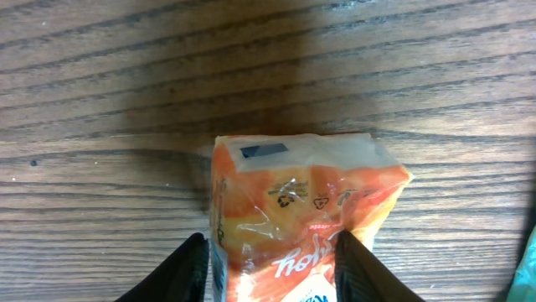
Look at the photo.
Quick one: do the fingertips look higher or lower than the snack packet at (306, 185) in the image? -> lower
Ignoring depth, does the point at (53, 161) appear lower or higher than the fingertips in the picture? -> higher
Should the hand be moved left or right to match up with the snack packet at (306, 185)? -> right
